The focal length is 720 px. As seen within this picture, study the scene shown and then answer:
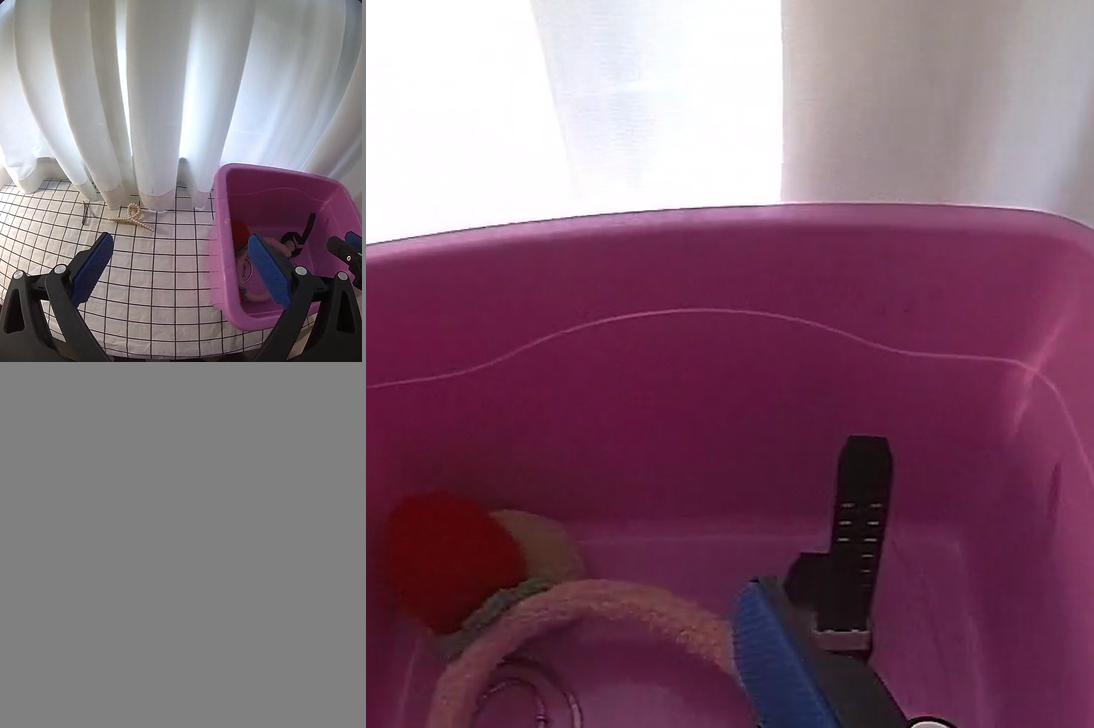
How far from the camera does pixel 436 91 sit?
28.2 centimetres

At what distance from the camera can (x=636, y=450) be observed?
0.332 m

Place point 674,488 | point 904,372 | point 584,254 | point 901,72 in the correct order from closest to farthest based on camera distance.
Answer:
point 901,72, point 584,254, point 904,372, point 674,488

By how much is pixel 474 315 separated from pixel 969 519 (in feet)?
0.875

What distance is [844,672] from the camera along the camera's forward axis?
9.2 centimetres

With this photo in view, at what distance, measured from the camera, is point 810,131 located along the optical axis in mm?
259

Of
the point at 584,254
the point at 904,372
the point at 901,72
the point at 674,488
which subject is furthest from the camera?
the point at 674,488

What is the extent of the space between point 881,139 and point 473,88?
16.9 cm

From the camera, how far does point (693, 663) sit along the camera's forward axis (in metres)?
0.331

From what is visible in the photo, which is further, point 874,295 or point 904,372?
point 904,372

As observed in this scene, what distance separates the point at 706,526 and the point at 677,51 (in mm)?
233

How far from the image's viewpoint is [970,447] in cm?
33.8

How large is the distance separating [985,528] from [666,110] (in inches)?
9.96

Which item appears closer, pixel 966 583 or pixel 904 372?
pixel 904 372

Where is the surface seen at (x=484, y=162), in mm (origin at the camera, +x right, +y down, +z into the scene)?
(-108, -94, 309)

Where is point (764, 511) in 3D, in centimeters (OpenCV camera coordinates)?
(1.9, 7.4, 36.8)

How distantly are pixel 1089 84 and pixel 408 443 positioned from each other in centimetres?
33.6

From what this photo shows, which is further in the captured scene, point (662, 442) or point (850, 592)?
point (662, 442)

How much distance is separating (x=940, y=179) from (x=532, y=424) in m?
0.203

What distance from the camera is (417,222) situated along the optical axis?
324mm

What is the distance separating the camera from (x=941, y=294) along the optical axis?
0.920 feet

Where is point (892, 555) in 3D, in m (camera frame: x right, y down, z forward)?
(0.090, 0.098, 0.371)

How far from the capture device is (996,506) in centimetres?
34.2
